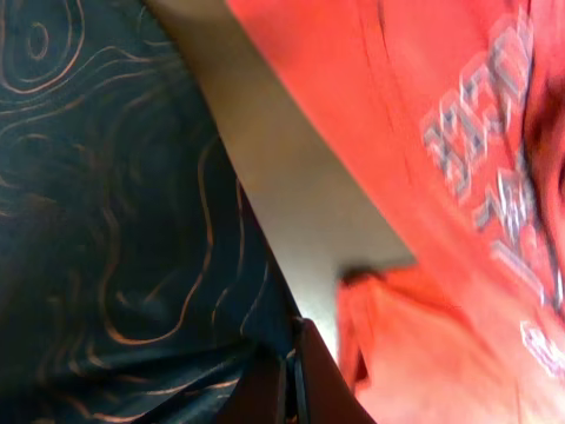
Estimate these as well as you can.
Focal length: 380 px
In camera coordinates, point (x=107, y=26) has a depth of 10.6in.
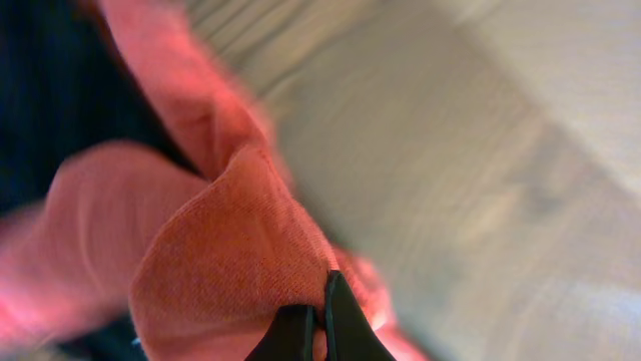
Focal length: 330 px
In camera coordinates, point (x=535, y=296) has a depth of 10.4in.
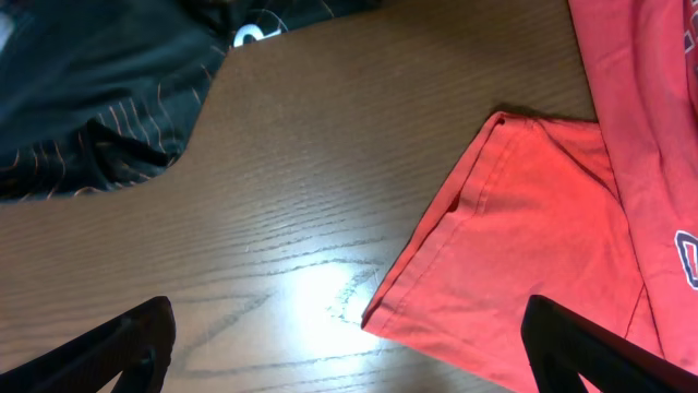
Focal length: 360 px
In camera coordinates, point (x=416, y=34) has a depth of 8.7in.
